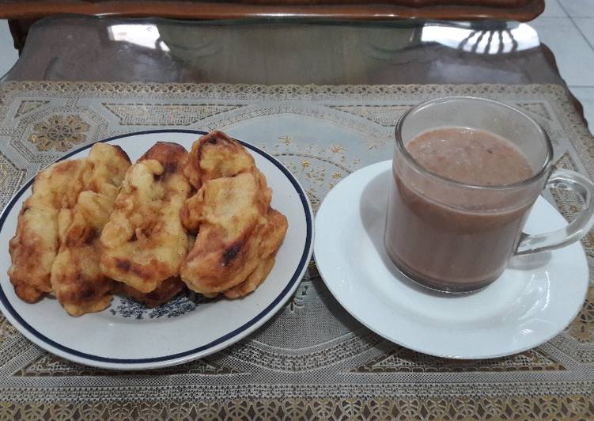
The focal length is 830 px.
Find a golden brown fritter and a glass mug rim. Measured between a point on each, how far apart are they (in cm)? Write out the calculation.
Golden brown fritter: at (86, 235), depth: about 44.0 cm
Glass mug rim: at (463, 184), depth: about 40.7 cm
Gap across the image: about 19.4 cm
Depth gap = 44.0 - 40.7 = 3.3 cm
Distance = sqrt(gap across the image^2 + depth gap^2) = sqrt(19.4^2 + 3.3^2) = 19.7 cm
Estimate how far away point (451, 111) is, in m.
0.47
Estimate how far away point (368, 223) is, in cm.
49.1
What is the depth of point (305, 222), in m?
0.47
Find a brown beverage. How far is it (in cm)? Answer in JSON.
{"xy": [457, 214], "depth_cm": 42.1}
